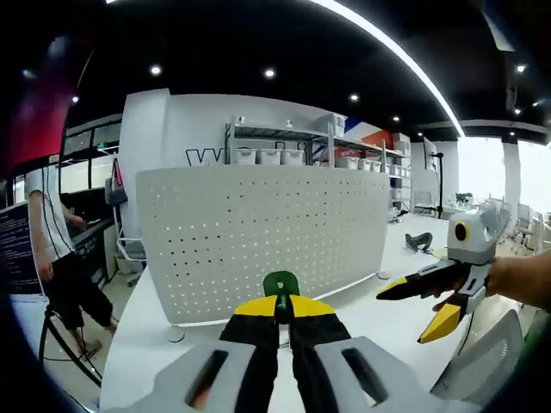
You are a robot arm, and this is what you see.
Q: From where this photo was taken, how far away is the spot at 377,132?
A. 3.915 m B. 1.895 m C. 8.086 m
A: A.
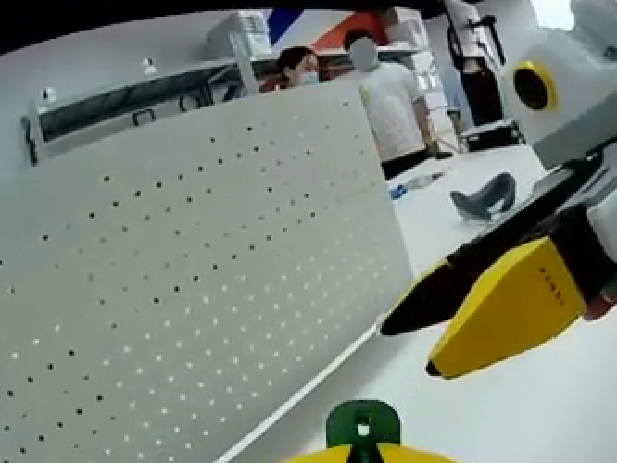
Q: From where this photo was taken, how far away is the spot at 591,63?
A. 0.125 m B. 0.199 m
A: A.
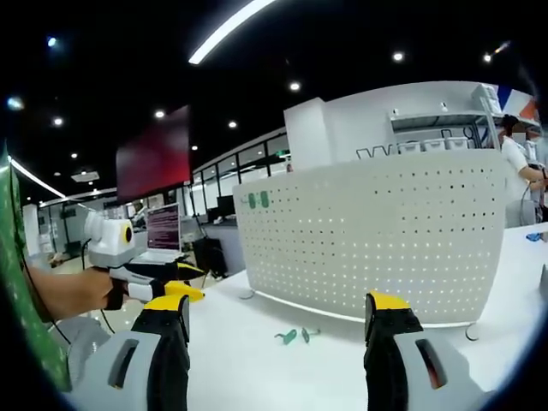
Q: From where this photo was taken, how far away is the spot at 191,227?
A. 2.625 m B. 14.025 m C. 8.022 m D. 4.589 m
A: D.
